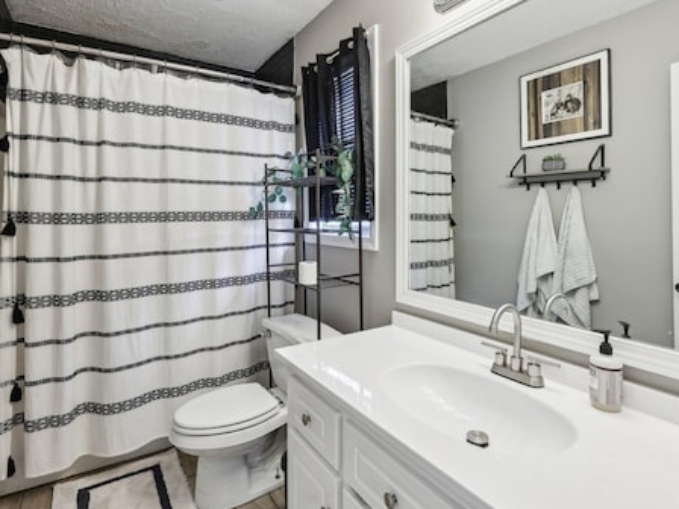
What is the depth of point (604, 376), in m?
0.875
